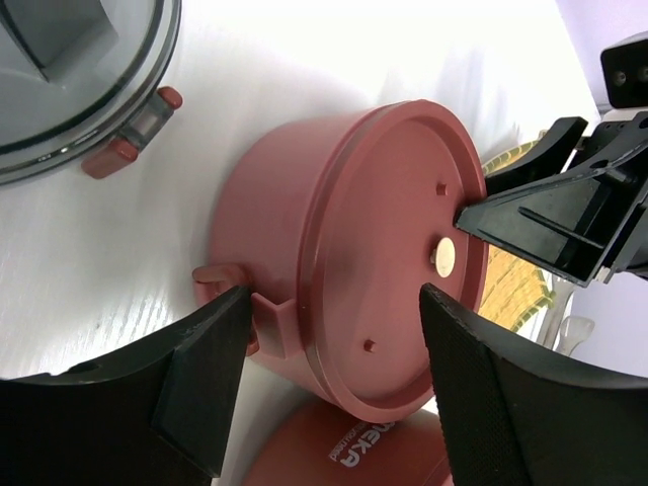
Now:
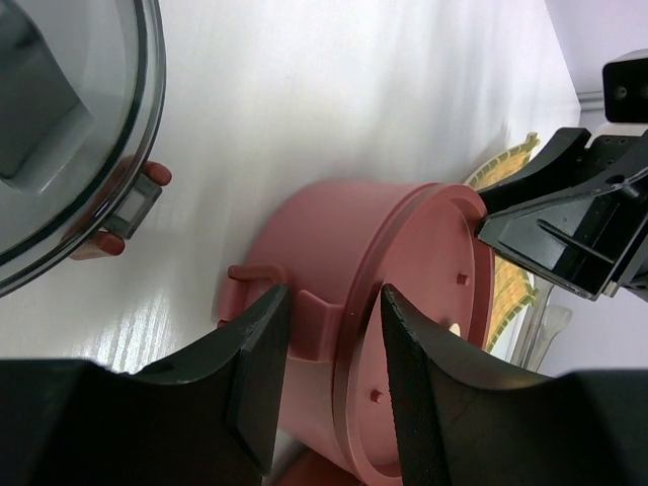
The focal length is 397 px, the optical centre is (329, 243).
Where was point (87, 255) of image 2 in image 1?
[105, 170]
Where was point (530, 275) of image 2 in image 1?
[545, 277]
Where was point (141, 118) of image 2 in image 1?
[156, 42]
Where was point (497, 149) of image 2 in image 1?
[507, 145]
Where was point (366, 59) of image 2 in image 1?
[372, 41]
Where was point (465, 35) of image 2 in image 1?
[472, 31]
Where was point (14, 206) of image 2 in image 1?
[44, 96]
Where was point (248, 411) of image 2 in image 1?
on the gripper
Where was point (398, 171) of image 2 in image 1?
hidden
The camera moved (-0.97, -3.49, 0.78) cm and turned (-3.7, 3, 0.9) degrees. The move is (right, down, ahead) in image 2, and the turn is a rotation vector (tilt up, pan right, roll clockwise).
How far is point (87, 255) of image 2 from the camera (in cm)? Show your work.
In image 1: (105, 170)
Lens distortion: small
With the camera's turn undone = (105, 170) rotated by (3.7, -3, -0.9) degrees = (72, 144)
Disparity in y = 144 - 255 = -111 px
Pixels from centre = 144 - 243 = -99 px
Depth = (focal length × move down - pixels from centre × move ahead) / disparity = (397 × (-3.49) - (-99) × 0.78) / (-111) = (-1385.53 - (-77.22)) / (-111) = -1308.31 / (-111) = 11.8 cm
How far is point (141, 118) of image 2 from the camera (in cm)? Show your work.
In image 1: (156, 42)
Lens distortion: small
With the camera's turn undone = (156, 42) rotated by (3.7, -3, -0.9) degrees = (120, 6)
Disparity in y = 6 - 118 = -112 px
Pixels from centre = 6 - 243 = -237 px
Depth = (focal length × move down - pixels from centre × move ahead) / disparity = (397 × (-3.49) - (-237) × 0.78) / (-112) = (-1385.53 - (-184.86)) / (-112) = -1200.67 / (-112) = 10.7 cm
